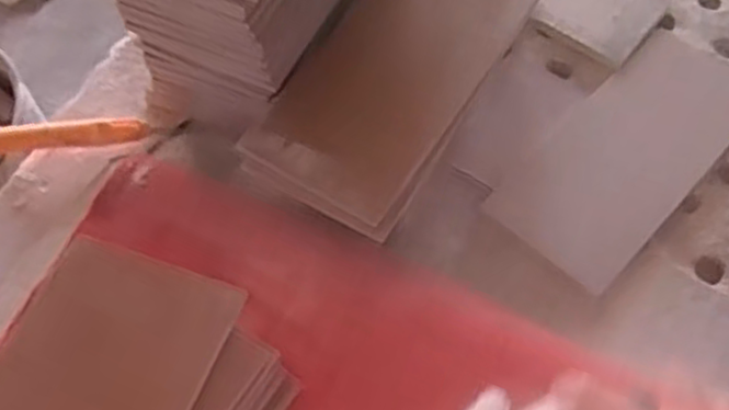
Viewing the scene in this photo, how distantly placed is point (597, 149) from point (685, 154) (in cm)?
7.8

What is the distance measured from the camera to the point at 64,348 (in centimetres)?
50.1

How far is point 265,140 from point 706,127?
39.3 centimetres

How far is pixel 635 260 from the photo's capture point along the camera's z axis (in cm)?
63.2

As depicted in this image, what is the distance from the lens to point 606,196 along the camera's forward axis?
26.14 inches

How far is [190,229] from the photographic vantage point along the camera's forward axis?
60.0cm

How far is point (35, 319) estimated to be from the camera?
52.1 cm

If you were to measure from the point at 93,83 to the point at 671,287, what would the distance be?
0.529 m

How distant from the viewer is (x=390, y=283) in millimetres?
577

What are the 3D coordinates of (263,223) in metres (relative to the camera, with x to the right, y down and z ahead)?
(-0.076, 0.014, 0.610)

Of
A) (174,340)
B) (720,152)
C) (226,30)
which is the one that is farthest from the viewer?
(720,152)

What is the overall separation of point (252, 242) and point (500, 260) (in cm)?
19.5

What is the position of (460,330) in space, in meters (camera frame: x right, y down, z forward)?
(0.070, 0.091, 0.566)

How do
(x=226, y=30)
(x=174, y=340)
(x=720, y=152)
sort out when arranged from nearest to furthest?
1. (x=174, y=340)
2. (x=226, y=30)
3. (x=720, y=152)

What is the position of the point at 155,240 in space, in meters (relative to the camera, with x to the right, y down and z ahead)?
(-0.151, 0.026, 0.587)

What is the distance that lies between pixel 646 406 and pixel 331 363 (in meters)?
0.225

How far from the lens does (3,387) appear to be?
48.5 cm

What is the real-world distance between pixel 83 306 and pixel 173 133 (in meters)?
0.227

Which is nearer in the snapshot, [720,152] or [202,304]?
[202,304]

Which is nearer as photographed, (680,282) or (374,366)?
(374,366)

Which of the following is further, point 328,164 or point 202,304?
point 328,164

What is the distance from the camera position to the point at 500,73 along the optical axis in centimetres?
73.4

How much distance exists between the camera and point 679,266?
62.8 cm
